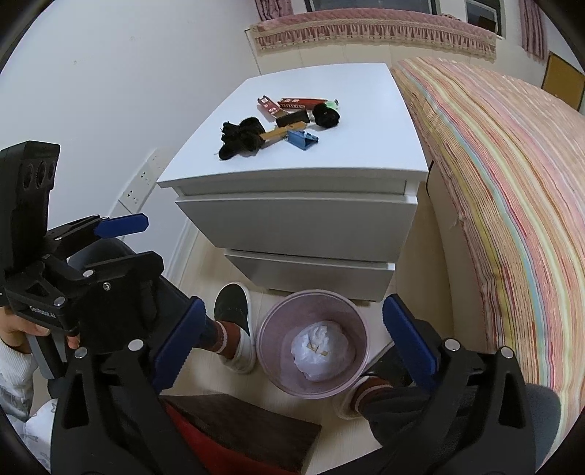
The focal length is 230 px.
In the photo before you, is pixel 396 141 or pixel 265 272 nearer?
pixel 396 141

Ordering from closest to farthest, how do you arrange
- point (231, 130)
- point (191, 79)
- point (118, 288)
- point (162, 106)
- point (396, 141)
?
point (118, 288) < point (396, 141) < point (231, 130) < point (162, 106) < point (191, 79)

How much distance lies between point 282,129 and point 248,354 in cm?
54.1

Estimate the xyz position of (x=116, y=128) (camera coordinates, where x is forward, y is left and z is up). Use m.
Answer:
(0.474, 0.542, 0.338)

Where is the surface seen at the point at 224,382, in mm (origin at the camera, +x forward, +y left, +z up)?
(544, 200, -429)

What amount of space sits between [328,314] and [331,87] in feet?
1.592

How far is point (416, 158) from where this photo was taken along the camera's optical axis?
0.606 ft

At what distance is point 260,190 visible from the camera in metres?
0.271

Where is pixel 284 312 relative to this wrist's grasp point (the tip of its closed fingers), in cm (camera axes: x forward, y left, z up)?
(32.1, 1.7, -11.9)

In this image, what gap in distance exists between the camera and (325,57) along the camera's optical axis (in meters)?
1.264

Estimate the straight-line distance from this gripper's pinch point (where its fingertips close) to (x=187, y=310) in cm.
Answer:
6.2

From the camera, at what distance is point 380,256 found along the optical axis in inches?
12.96

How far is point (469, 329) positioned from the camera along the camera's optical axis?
301mm

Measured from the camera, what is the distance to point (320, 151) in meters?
0.220

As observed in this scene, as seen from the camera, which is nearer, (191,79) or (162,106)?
(162,106)

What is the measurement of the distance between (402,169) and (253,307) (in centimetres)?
58.9

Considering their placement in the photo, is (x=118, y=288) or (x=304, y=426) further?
(x=304, y=426)

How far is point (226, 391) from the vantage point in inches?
20.72

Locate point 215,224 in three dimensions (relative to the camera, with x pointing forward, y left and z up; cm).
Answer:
(35.4, 12.6, 2.1)

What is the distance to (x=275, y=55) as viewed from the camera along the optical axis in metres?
1.284

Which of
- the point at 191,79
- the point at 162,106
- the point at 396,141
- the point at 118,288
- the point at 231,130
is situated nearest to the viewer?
the point at 118,288

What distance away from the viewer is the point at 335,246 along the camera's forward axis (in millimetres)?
332

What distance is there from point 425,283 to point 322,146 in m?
0.519

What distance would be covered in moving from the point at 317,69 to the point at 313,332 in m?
0.640

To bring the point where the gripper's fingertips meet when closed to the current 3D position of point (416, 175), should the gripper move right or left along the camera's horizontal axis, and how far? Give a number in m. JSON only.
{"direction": "right", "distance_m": 0.115}

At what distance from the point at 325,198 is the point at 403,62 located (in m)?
0.902

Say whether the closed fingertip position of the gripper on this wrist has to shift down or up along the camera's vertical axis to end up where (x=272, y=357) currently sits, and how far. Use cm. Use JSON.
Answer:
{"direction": "down", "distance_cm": 21.8}
